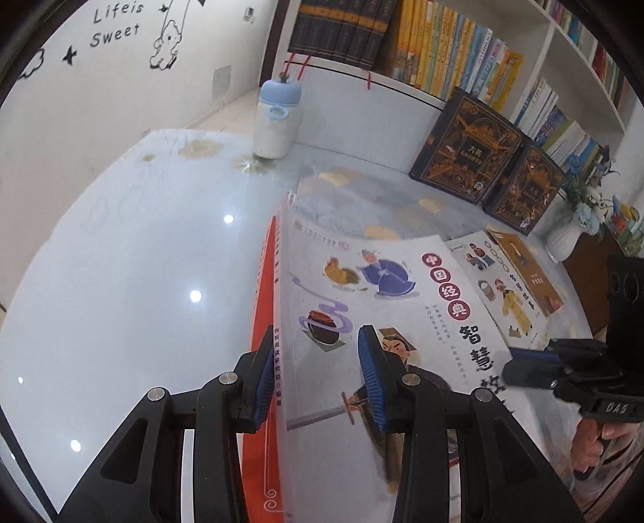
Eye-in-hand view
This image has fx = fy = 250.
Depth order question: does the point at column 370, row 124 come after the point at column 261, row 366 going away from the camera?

yes

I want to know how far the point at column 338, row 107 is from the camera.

approx. 15.6 inches

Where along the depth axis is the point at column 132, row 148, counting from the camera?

approx. 13.7 inches

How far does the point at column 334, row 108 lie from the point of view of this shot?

approx. 15.7 inches

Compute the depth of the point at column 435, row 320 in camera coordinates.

approx. 6.0 inches

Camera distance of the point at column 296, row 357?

approx. 4.5 inches

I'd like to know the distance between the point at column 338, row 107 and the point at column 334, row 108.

approx. 0.4 inches

